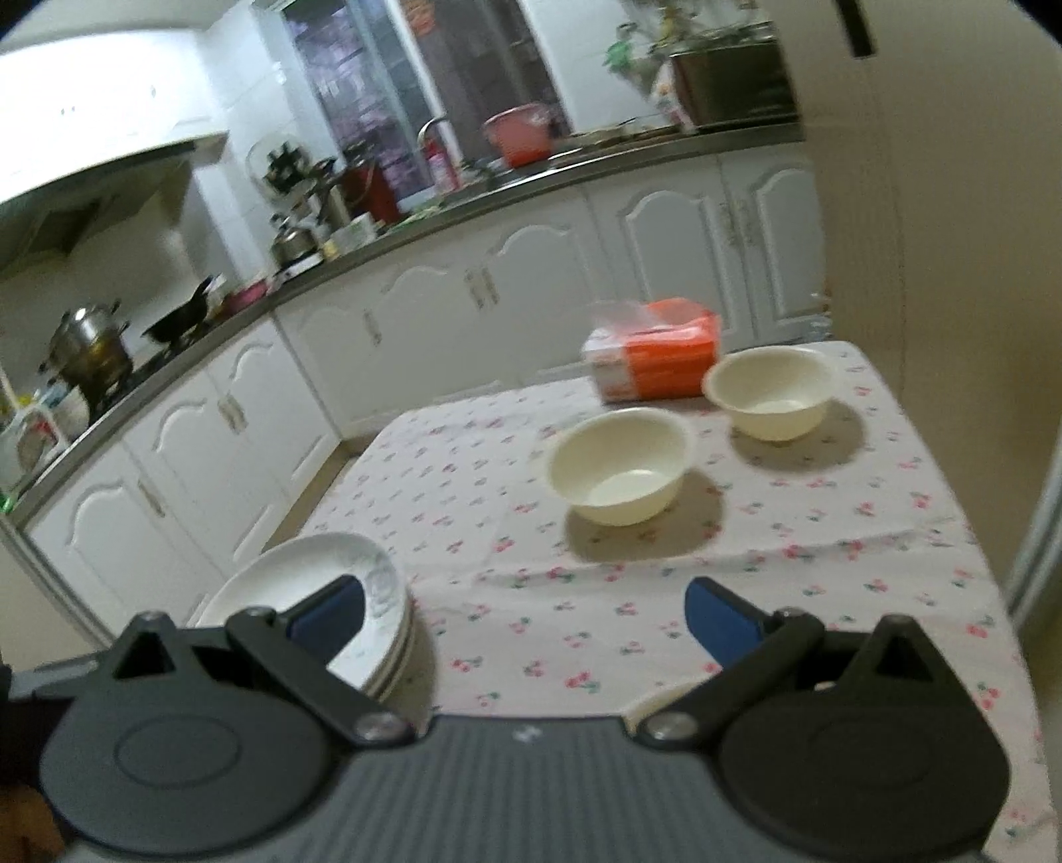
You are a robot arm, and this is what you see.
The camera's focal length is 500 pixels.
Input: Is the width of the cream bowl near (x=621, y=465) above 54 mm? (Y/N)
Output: Y
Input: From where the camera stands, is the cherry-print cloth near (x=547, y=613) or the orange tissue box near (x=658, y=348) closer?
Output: the cherry-print cloth
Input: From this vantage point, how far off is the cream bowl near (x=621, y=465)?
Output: 35.7 cm
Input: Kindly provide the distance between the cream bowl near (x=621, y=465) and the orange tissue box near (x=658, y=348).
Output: 10.9 cm
